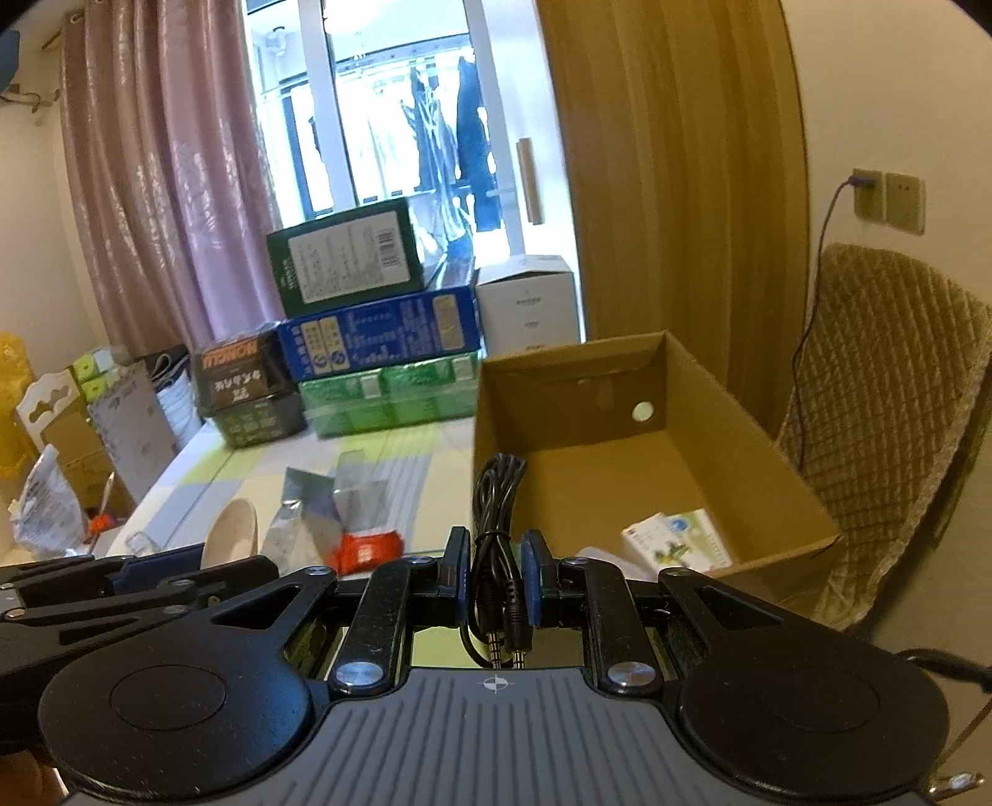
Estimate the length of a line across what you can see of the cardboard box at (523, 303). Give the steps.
Actual size ≈ 12.5 cm
Opposite edges: (479, 310), (575, 295)
Apparent size = √((575 - 479)² + (310 - 295)²) = 97 px
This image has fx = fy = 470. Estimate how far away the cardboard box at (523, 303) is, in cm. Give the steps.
Depth = focal length · actual size / apparent size = 470 · 12.5 / 97 = 60.6 cm
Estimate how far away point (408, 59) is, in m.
1.644
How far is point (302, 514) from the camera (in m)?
0.423
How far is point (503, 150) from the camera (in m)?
1.355
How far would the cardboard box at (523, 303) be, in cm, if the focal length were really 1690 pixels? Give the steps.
Depth = focal length · actual size / apparent size = 1690 · 12.5 / 97 = 217.8 cm
